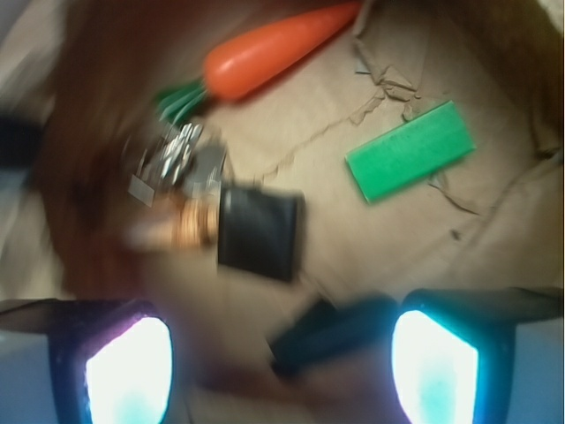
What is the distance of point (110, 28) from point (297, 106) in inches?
4.14

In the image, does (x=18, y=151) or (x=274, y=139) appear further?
(x=274, y=139)

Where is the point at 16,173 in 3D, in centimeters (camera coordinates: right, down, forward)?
(-9.0, -1.5, 9.7)

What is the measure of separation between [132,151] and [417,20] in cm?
18.2

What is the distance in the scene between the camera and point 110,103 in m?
0.161

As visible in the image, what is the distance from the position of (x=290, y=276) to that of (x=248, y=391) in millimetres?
87

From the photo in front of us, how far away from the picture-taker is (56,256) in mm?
109

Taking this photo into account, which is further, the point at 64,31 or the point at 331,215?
the point at 331,215

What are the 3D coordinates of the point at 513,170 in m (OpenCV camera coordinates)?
(0.134, -0.025, 0.149)

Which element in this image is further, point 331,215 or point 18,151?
point 331,215

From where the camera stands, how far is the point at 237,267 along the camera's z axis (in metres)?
0.151

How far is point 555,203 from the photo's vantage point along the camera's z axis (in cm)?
13.3

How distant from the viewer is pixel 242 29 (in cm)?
16.0

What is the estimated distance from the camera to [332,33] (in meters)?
0.159

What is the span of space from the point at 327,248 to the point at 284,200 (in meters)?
0.047

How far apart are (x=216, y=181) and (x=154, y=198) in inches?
1.47

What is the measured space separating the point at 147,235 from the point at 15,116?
0.280 ft

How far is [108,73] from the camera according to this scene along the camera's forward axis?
14.9 centimetres

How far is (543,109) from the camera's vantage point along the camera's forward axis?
0.137 metres

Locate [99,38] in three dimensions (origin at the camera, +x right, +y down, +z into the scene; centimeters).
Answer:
(-8.2, -8.6, 13.2)

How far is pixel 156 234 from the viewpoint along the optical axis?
0.534ft
